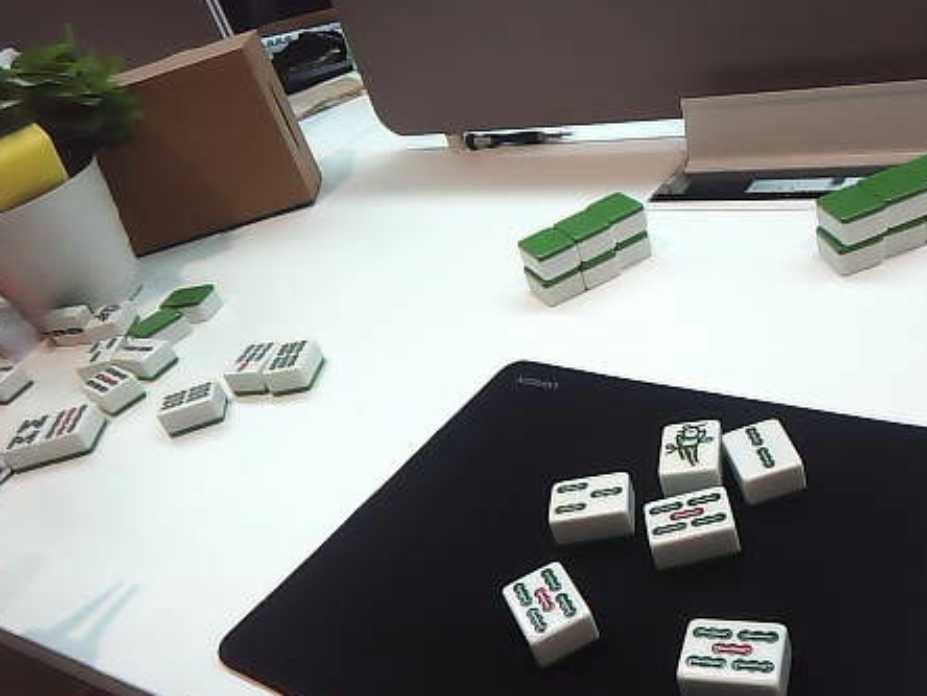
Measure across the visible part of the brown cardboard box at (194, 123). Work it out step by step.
Actual size: about 18.7 cm
Opposite edges: (173, 57), (230, 229)
Apparent size = sqrt((230 - 173)^2 + (229 - 57)^2) = 181 px
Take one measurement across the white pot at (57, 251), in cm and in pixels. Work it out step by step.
Actual size: about 10.4 cm
Opposite edges: (22, 205), (67, 304)
Apparent size = sqrt((67 - 22)^2 + (304 - 205)^2) = 109 px
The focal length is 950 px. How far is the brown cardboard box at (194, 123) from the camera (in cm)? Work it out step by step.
Distance = focal length * actual size / apparent size = 950 * 18.7 / 181 = 98.1 cm
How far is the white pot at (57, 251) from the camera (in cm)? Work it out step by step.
Distance = focal length * actual size / apparent size = 950 * 10.4 / 109 = 90.6 cm
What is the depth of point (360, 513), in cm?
59.1
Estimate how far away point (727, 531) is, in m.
0.467
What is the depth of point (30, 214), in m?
0.875
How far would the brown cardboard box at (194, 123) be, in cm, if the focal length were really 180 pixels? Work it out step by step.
Distance = focal length * actual size / apparent size = 180 * 18.7 / 181 = 18.6 cm
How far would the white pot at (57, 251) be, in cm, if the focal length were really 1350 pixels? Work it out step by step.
Distance = focal length * actual size / apparent size = 1350 * 10.4 / 109 = 128.8 cm
